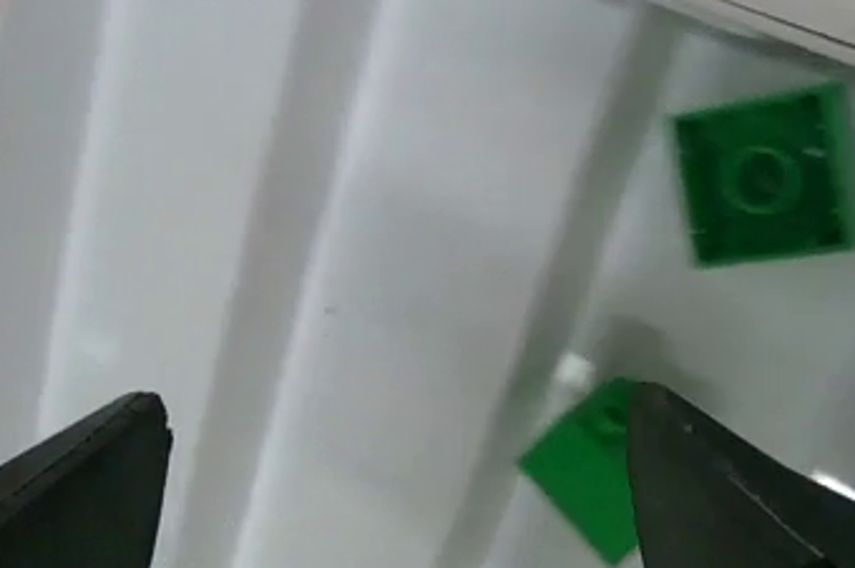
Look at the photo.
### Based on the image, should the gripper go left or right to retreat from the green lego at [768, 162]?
left

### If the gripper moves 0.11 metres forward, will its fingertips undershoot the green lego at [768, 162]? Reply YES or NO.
NO

